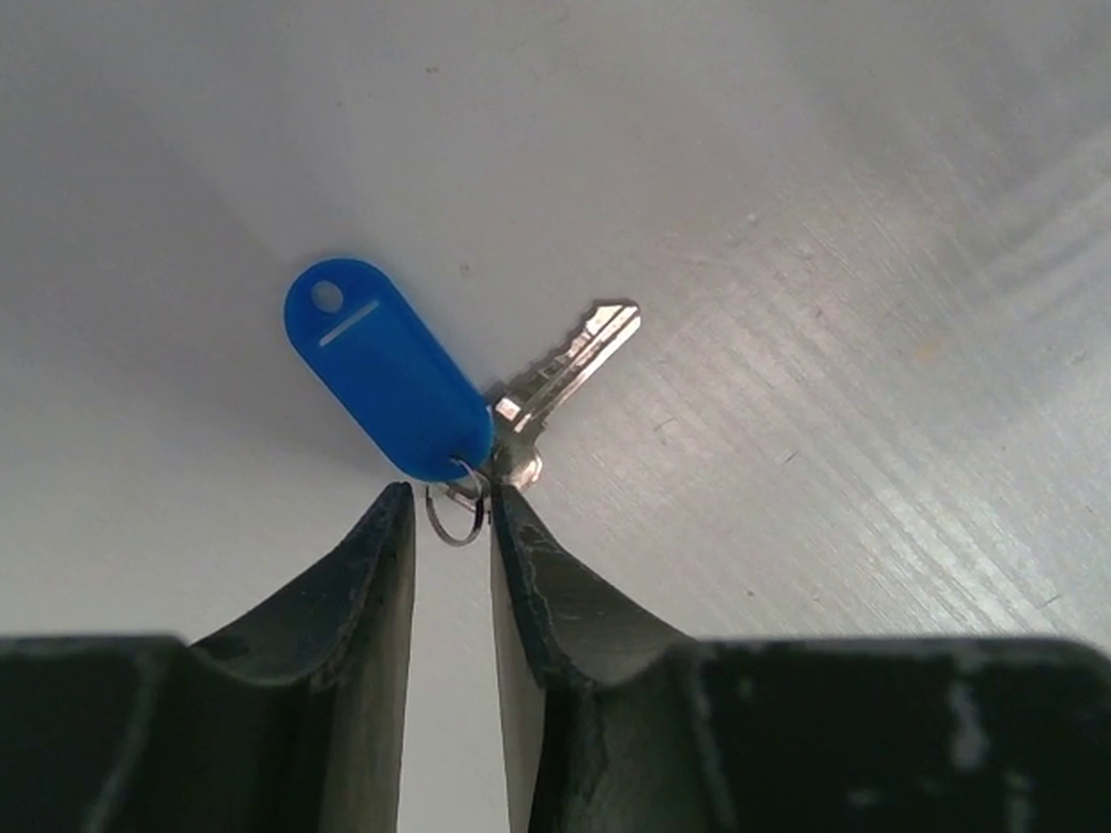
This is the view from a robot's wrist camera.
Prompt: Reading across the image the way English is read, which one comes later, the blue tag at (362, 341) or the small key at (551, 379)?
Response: the small key

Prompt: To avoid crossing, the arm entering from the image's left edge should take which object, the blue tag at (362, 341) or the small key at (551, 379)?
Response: the blue tag

